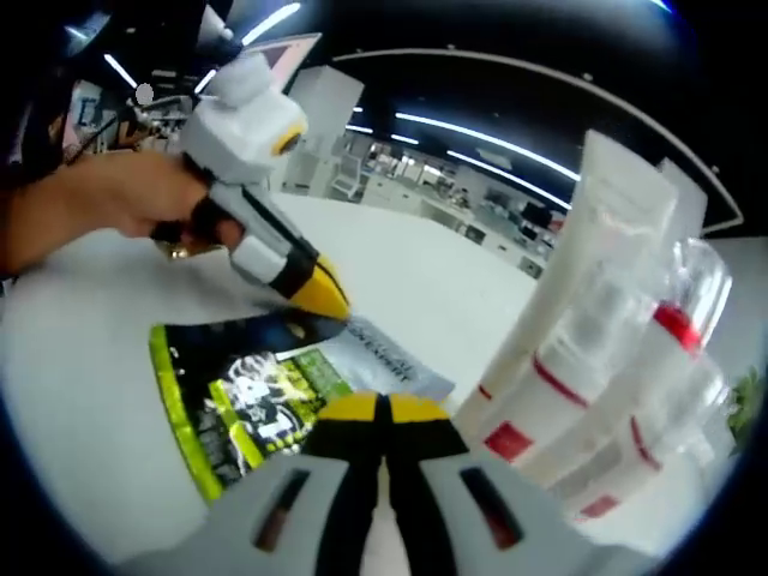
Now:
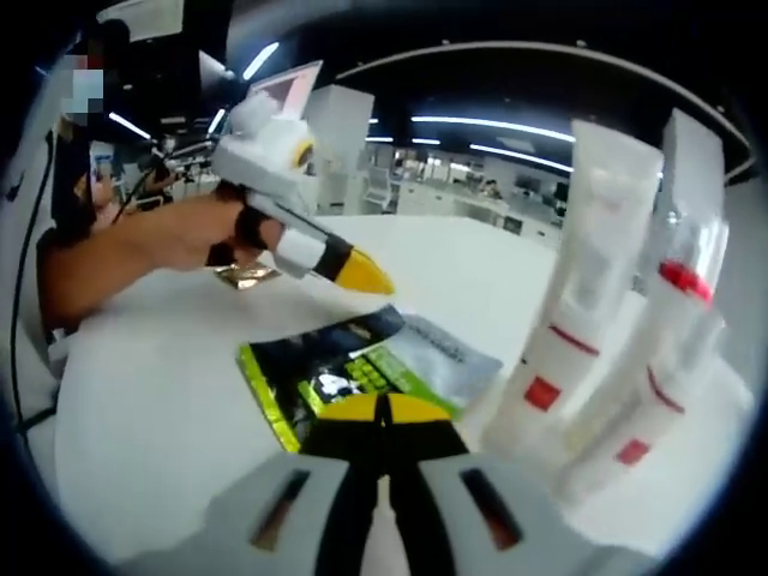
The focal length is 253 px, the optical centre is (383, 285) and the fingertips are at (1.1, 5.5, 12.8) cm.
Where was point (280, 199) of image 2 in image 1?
[250, 185]
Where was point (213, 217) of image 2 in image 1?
[171, 192]
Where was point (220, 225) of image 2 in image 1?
[177, 203]
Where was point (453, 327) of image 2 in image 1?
[404, 338]
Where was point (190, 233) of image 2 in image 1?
[144, 200]
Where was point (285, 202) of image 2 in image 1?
[254, 189]
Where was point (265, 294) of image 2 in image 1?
[199, 269]
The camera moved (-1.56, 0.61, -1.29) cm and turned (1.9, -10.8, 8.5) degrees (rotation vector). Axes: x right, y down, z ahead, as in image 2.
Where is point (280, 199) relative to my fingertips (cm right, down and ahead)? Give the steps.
Match in image 1: (250, 185)
Lens distortion: too large to triangulate
Depth ≈ 16.4 cm
Right of the camera ≈ -7.4 cm
Down from the camera ≈ -6.1 cm
From the fingertips = (right, down, depth) - fingertips = (-7.4, -6.1, 16.4) - (1.1, 5.5, 12.8) = (-8.5, -11.6, 3.6) cm
Between the fingers? no
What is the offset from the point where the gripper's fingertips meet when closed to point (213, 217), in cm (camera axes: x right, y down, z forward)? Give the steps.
Match in image 1: (171, 192)
Lens distortion: too large to triangulate
Depth ≈ 14.3 cm
Right of the camera ≈ -11.9 cm
Down from the camera ≈ -4.7 cm
From the fingertips = (right, down, depth) - fingertips = (-11.9, -4.7, 14.3) - (1.1, 5.5, 12.8) = (-13.0, -10.2, 1.5) cm
Between the fingers? no
